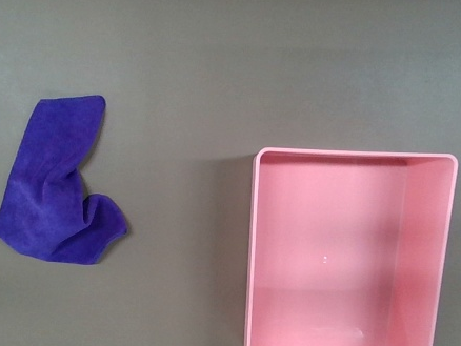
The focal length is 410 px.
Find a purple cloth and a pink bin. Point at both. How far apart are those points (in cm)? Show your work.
Purple cloth: at (46, 222), depth ≈ 55.5 cm
Pink bin: at (348, 239), depth ≈ 59.1 cm
Offset across the image ≈ 42.5 cm
Depth offset = 59.1 - 55.5 = 3.6 cm
Distance = √(offset across the image² + depth offset²) = √(42.5² + 3.6²) = 42.7 cm
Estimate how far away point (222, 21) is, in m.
0.536
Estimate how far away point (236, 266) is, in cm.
59.8
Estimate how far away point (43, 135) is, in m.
0.556
